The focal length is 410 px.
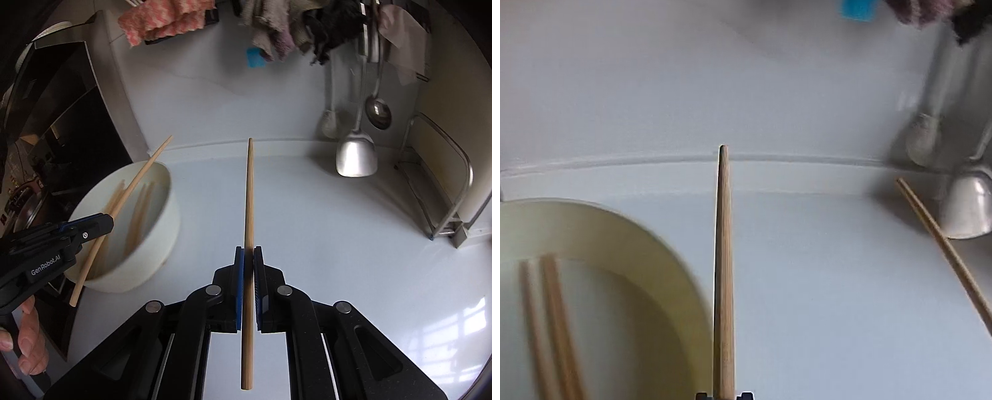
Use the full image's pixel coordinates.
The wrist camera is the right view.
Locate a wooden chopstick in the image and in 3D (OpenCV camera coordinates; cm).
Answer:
(724, 270), at (-0.8, 2.7, 15.9)

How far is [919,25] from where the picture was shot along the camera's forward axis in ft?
0.952

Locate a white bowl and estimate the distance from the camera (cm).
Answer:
(657, 250), 27.5 cm

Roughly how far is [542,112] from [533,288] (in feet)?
0.611

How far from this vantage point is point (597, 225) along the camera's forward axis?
29.9 centimetres

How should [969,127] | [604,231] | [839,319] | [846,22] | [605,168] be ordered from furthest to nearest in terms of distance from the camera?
[969,127] → [605,168] → [846,22] → [839,319] → [604,231]

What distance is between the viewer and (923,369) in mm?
304

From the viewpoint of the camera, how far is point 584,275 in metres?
0.309

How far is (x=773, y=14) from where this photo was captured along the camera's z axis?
0.365 m

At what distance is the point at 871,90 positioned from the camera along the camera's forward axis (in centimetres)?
42.8

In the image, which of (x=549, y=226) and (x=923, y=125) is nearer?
(x=549, y=226)

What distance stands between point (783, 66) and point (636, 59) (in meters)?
0.141

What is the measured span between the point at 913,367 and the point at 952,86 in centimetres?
31.9

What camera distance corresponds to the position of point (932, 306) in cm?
36.3

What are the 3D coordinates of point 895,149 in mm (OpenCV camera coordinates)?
(181, -68, 479)

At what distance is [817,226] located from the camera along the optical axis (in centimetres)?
43.6

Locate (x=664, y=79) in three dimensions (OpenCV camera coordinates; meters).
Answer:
(-0.077, -0.120, 0.386)

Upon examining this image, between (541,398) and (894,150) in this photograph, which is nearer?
(541,398)

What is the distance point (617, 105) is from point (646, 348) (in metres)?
0.245
